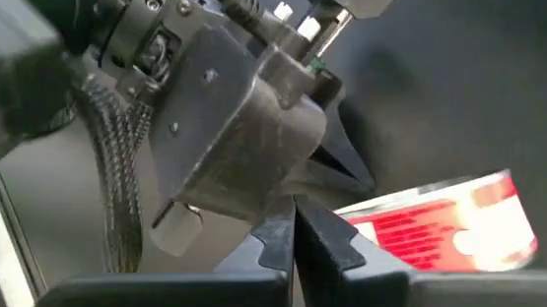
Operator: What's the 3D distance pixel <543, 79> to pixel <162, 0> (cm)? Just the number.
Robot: 20.4
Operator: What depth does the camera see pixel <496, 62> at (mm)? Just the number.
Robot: 191
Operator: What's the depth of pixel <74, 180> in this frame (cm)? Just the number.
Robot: 31.4
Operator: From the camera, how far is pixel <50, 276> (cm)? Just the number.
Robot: 31.1
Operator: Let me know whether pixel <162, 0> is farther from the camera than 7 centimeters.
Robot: Yep.
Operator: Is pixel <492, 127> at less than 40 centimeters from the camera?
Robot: Yep.
